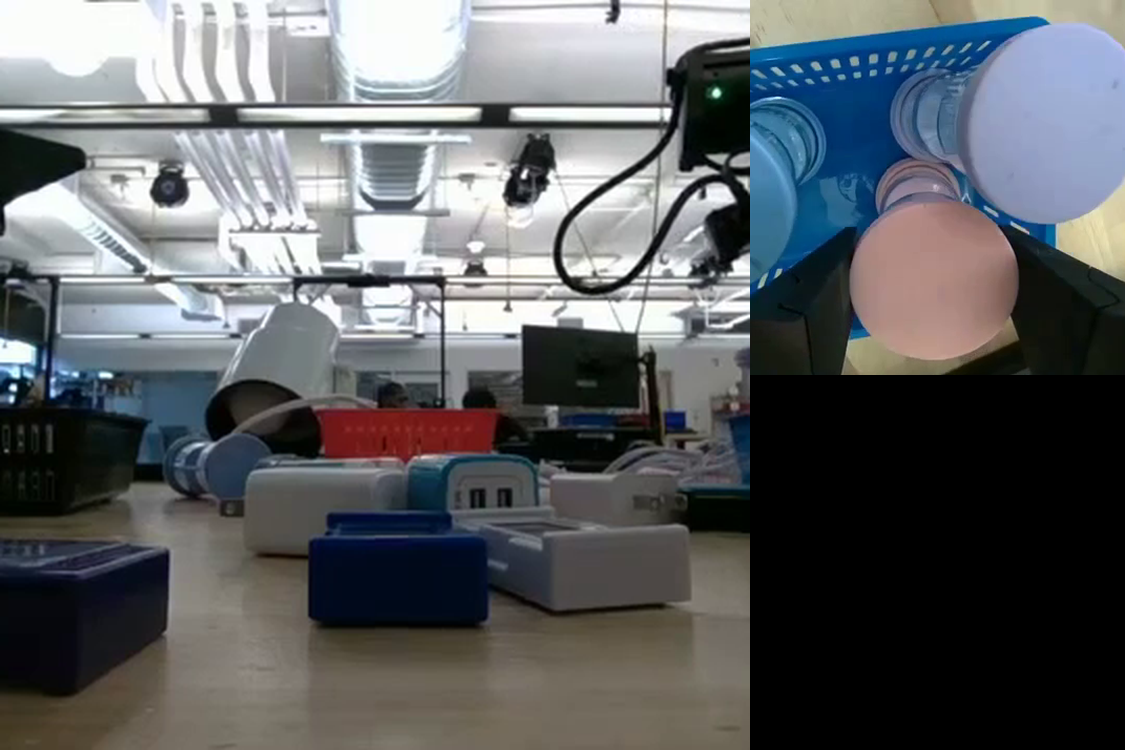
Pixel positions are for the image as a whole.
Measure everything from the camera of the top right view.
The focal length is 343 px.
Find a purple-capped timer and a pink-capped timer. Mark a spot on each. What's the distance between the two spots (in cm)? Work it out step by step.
Purple-capped timer: at (1056, 117), depth: about 6.9 cm
Pink-capped timer: at (934, 277), depth: about 8.2 cm
Difference in the image plane: about 4.3 cm
Depth difference = 8.2 - 6.9 = 1.3 cm
Straight-line distance = sqrt(difference in the image plane^2 + depth difference^2) = sqrt(4.3^2 + 1.3^2) = 4.5 cm
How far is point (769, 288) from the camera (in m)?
0.066
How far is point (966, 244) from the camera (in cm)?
8.2
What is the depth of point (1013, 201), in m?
0.074
